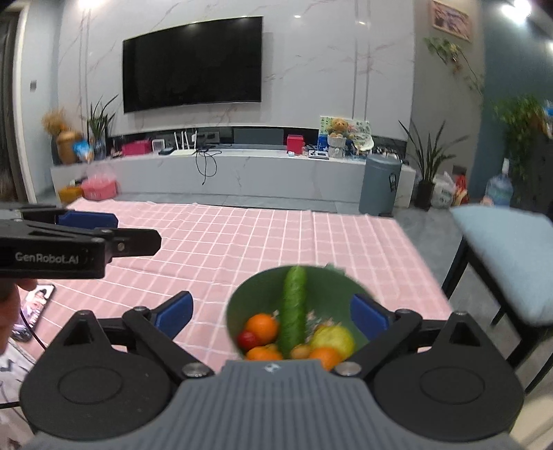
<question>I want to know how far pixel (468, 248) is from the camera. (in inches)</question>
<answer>About 22.0 in.</answer>
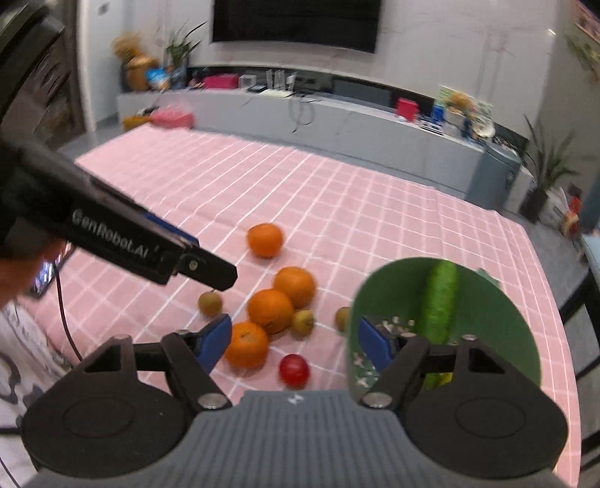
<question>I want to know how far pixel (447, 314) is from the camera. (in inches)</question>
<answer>About 8.8 in.</answer>
